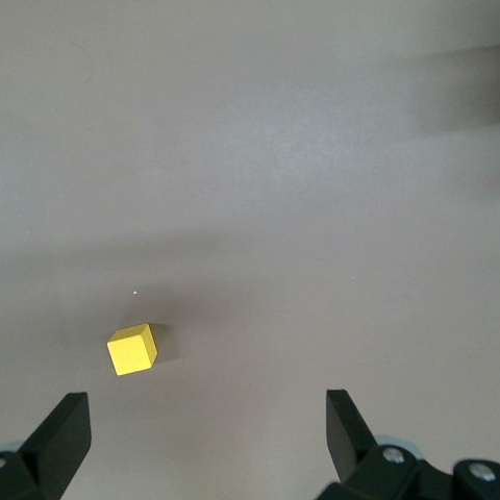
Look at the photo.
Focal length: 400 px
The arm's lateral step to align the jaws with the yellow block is 12.1 centimeters to the left.
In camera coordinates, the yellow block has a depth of 52.9 centimeters.
